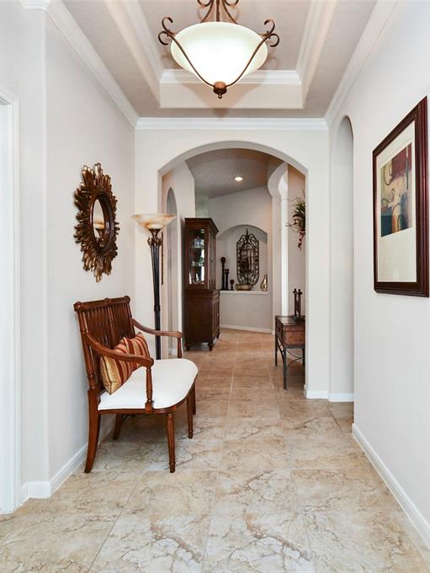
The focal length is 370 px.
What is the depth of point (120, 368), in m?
2.39
